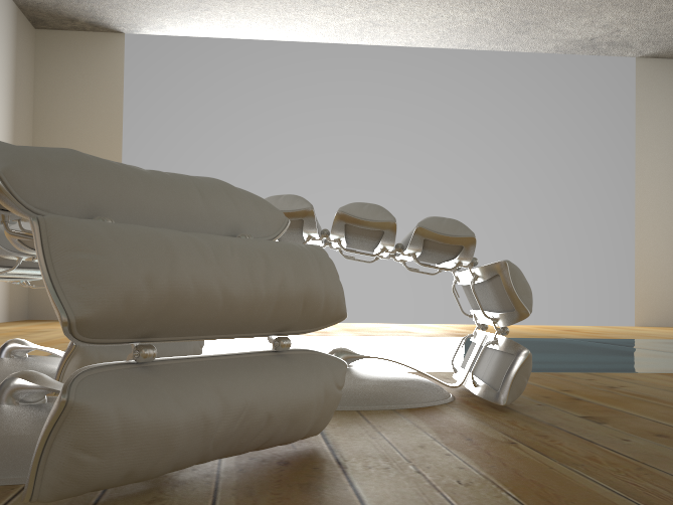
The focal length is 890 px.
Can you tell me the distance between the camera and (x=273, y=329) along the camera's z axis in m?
1.22

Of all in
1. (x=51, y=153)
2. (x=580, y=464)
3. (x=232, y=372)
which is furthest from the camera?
(x=580, y=464)

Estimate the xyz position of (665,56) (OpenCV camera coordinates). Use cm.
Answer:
(299, -177, 808)

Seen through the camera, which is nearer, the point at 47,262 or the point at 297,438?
the point at 47,262

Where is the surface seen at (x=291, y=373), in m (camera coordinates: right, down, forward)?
(-0.06, 0.16, 1.20)

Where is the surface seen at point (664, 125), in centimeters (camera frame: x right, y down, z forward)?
(299, -116, 812)

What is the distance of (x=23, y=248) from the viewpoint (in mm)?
1912

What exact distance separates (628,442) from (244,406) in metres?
0.66

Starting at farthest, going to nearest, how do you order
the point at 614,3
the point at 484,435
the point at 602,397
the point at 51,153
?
1. the point at 614,3
2. the point at 602,397
3. the point at 484,435
4. the point at 51,153

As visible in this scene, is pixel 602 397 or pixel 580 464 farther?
pixel 602 397

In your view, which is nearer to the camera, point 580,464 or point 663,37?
point 580,464

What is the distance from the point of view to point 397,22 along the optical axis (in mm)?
7229

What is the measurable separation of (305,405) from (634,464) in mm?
456

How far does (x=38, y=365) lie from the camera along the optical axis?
2.08 metres

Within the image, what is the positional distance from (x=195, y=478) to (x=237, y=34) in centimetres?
693

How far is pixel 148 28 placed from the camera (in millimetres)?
7518

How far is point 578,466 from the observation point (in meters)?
1.19

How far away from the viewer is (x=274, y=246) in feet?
3.91

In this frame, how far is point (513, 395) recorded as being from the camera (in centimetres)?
175

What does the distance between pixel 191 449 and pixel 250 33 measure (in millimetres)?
6941

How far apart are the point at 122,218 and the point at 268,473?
363 millimetres

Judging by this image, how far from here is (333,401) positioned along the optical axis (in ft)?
4.20

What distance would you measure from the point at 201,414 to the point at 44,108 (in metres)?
7.09
